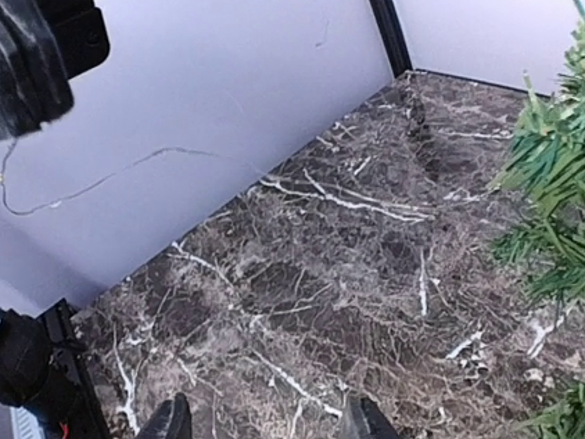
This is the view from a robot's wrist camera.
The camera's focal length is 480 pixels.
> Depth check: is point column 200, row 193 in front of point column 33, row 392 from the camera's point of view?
no
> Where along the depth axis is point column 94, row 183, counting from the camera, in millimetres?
632 millimetres
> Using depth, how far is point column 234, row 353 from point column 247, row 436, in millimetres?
101 millimetres
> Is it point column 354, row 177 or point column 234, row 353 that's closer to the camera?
point column 234, row 353
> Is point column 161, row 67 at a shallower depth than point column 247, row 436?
no
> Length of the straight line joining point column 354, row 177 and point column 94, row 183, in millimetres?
363 millimetres
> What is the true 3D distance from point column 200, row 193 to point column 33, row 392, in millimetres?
402 millimetres
